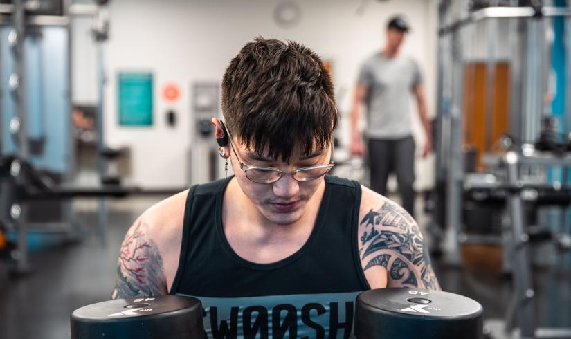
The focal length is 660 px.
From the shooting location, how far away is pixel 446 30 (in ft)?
14.3

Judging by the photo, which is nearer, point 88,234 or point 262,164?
point 262,164

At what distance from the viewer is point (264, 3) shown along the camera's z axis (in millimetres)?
8695

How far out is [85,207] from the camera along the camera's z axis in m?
7.61

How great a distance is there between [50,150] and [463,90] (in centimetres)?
330

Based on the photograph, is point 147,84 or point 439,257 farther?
point 147,84

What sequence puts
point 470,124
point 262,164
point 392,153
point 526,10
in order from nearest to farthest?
point 262,164, point 526,10, point 392,153, point 470,124

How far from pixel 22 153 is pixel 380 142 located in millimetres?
2212

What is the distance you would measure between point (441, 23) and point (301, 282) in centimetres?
382

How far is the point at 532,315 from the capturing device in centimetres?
256

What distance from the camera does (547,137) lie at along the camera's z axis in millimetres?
2922

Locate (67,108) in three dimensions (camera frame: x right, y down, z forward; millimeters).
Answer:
(-1615, -454, 4918)

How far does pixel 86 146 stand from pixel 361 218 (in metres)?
7.54

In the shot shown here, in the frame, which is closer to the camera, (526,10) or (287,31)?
(526,10)

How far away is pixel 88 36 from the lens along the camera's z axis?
807 cm

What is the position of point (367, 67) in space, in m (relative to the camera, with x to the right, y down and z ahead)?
(0.49, -0.61, 3.97)

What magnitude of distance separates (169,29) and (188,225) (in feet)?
26.0

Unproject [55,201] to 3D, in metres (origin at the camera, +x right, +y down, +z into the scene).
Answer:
(-1.87, 0.26, 5.38)

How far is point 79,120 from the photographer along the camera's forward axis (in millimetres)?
7715

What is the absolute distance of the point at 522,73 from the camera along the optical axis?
391 centimetres

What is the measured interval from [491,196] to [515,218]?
10.5 inches

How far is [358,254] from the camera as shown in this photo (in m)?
1.06

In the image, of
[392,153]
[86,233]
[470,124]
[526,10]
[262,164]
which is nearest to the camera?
[262,164]
